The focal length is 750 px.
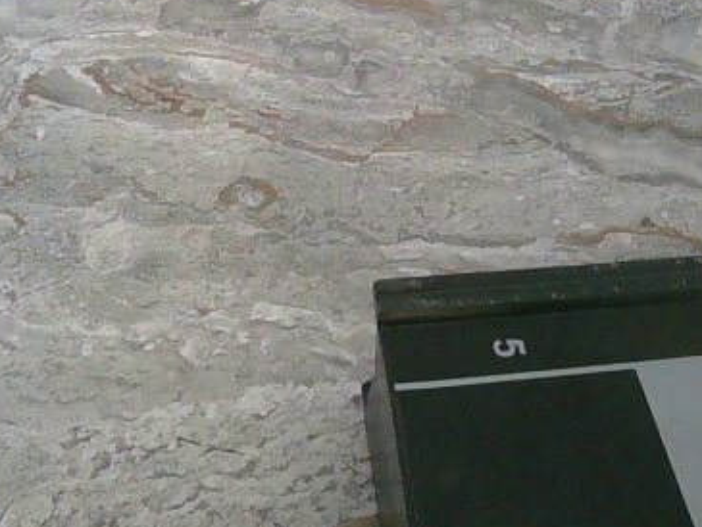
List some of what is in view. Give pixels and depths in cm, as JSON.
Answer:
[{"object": "black-and-white checkerboard", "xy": [602, 524], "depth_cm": 10.8}]

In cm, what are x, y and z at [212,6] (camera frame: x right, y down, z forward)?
(-4.4, -8.2, 23.7)

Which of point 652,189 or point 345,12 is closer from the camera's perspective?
point 652,189

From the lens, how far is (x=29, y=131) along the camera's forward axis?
202mm

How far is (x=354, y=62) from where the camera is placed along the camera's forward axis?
8.82 inches

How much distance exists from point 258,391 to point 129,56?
116 millimetres

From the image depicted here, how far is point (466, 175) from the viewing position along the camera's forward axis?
0.20 meters

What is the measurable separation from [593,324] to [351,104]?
11.0 centimetres

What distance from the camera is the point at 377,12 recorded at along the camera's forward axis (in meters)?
0.24

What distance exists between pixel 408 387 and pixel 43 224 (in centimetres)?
11.1

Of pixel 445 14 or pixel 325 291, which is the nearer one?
pixel 325 291

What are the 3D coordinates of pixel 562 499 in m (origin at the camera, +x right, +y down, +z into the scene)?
(0.031, 0.034, 0.110)

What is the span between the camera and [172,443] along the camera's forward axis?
15.5 cm

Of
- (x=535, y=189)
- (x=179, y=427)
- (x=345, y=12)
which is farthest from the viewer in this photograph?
(x=345, y=12)

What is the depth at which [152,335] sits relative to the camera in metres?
0.17

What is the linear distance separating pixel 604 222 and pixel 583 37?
0.07 metres

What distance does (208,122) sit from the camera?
0.681 feet

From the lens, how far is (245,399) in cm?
16.1
